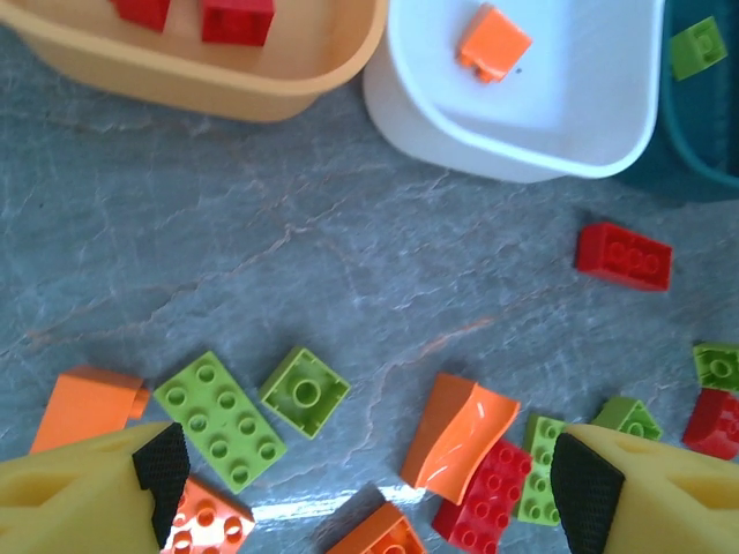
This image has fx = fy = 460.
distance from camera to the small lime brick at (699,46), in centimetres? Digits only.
33.0

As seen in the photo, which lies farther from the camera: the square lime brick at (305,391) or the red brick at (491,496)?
red brick

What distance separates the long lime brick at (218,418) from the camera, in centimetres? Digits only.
21.3

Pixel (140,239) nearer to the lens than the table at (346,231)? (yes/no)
Yes.

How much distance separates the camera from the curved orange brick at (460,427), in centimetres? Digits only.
23.9

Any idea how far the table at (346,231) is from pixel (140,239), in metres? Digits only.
0.104

